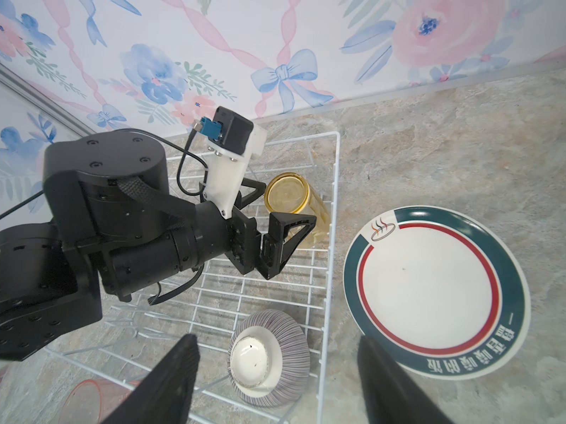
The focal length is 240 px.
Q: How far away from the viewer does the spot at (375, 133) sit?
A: Approx. 17.1 in.
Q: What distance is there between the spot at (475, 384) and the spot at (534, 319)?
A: Approx. 3.6 in.
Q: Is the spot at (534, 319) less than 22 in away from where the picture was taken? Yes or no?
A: Yes.
